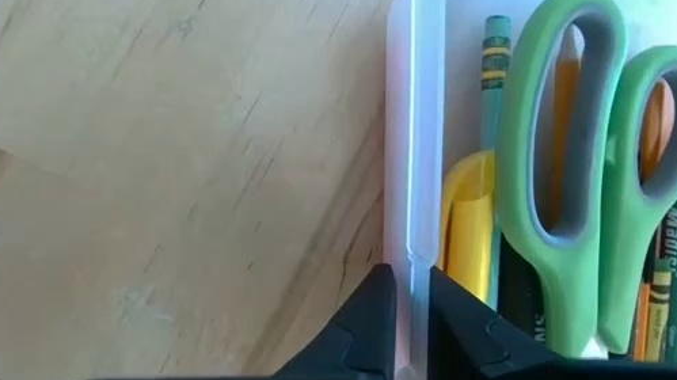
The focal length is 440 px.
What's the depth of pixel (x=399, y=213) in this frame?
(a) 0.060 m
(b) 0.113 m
b

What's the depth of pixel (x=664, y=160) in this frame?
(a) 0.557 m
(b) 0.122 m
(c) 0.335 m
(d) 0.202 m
b

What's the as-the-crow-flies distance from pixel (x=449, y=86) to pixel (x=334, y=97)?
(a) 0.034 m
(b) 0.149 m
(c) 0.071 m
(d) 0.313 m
a

